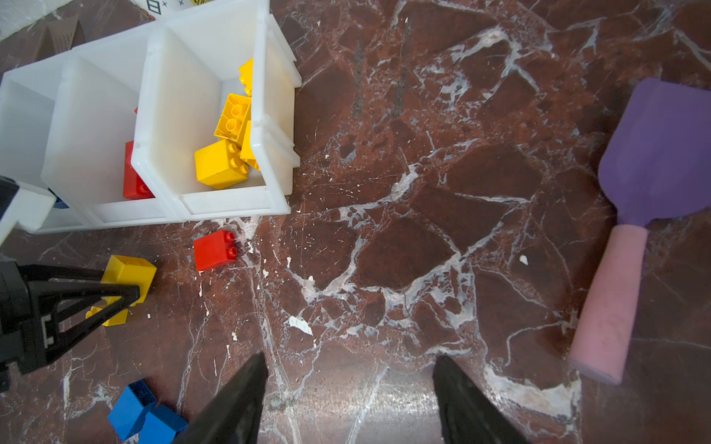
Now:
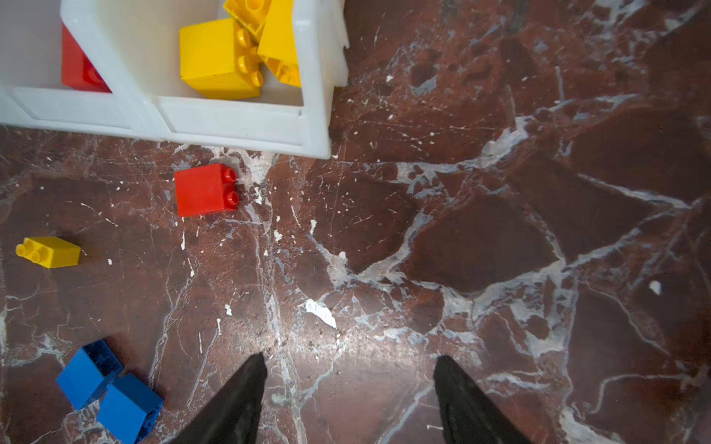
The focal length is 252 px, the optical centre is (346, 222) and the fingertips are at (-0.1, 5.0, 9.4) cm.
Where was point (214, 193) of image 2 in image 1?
[220, 250]
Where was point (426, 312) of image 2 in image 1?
[374, 310]
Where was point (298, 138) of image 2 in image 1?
[268, 204]
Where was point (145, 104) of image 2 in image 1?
[174, 200]
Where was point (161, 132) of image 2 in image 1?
[184, 216]
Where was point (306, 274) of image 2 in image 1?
[287, 297]
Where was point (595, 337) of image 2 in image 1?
[493, 304]
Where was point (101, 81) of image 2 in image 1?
[148, 192]
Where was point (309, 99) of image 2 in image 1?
[268, 181]
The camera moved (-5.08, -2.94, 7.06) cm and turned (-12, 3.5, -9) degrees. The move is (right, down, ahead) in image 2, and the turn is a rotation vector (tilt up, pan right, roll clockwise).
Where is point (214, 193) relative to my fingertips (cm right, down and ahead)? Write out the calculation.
Same point in image 1: (220, 250)
Lens distortion: small, but non-square pixels can throw off triangulation
Estimated depth ≈ 18.0 cm
Right of the camera = (x - centre x) × depth / focal length = (214 - 346) × 18.0 / 252 = -9.4 cm
Down from the camera = (y - centre y) × depth / focal length = (193 - 222) × 18.0 / 252 = -2.1 cm
Offset = (right, down, depth) - fingertips = (-9.4, -2.1, 18.0) - (-0.1, 5.0, 9.4) = (-9.3, -7.1, 8.6) cm
Between the fingers? no
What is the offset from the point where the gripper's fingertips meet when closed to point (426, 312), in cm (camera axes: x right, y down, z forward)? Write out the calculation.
Same point in image 1: (374, 310)
Lens distortion: small
Without the rotation = (374, 310) rotated by (12, -3.5, 9) degrees = (348, 256)
Parallax in x = 348 - 426 = -78 px
Pixels from centre = 348 - 346 = 2 px
Depth = (focal length × move right - pixels from centre × move ahead) / parallax = (252 × (-5.08) - 2 × 7.06) / (-78) = (-1280.16 - 14.12) / (-78) = -1294.28 / (-78) = 16.6 cm
Right of the camera ≈ 5.3 cm
Down from the camera ≈ 5.6 cm
Offset = (right, down, depth) - fingertips = (5.3, 5.6, 16.6) - (-0.1, 5.0, 9.4) = (5.4, 0.6, 7.2) cm
Between the fingers? no
